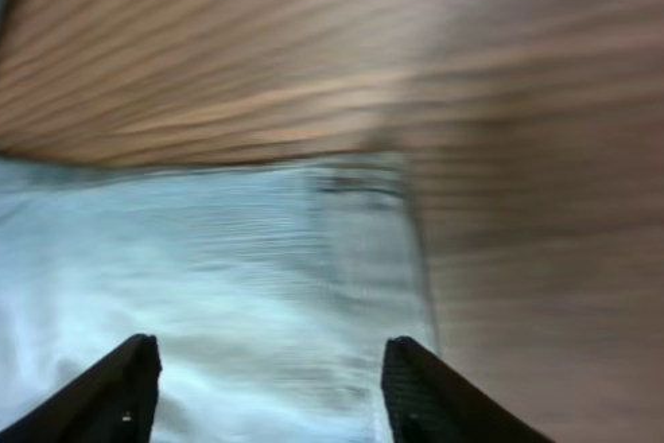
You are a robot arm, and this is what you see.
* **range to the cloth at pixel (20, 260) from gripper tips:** 25.4cm
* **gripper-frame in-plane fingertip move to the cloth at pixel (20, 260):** left by 16.6cm and down by 8.6cm
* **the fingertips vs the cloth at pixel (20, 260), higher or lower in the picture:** lower
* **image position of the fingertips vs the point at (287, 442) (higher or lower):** higher
